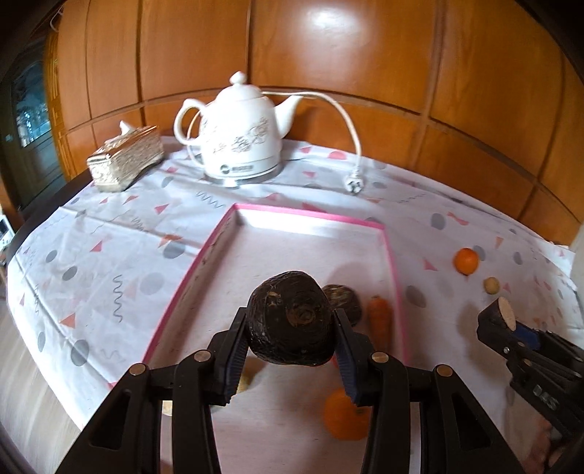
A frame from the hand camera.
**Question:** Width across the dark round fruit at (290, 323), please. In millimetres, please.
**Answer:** 41 millimetres

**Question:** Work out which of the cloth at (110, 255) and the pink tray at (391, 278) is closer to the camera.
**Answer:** the pink tray

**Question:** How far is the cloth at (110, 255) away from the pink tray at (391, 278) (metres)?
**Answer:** 0.35 metres

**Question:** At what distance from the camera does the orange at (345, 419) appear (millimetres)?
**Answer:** 107 millimetres

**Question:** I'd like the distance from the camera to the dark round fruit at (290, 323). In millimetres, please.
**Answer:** 96 millimetres

